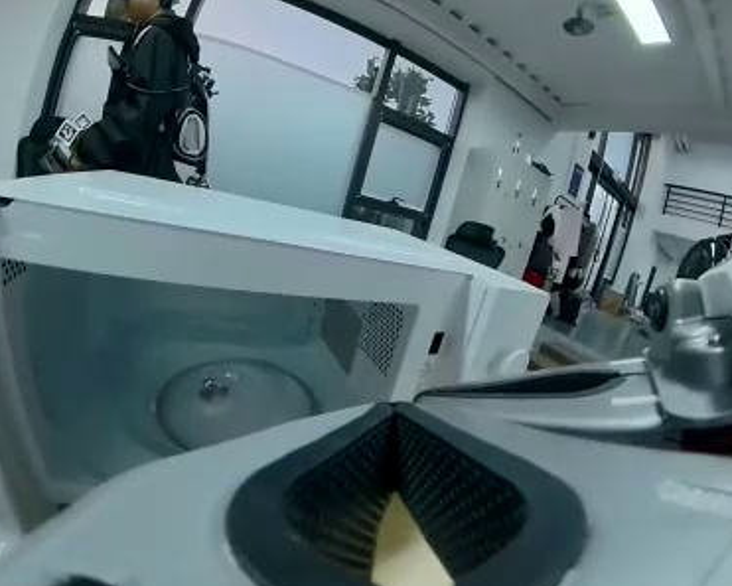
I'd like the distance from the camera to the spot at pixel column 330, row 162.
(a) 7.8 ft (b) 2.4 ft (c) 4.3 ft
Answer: (a) 7.8 ft
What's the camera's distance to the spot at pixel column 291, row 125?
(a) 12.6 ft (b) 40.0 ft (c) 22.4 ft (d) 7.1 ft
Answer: (d) 7.1 ft
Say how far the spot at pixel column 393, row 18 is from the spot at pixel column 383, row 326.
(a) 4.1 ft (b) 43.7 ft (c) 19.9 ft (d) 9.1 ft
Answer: (d) 9.1 ft
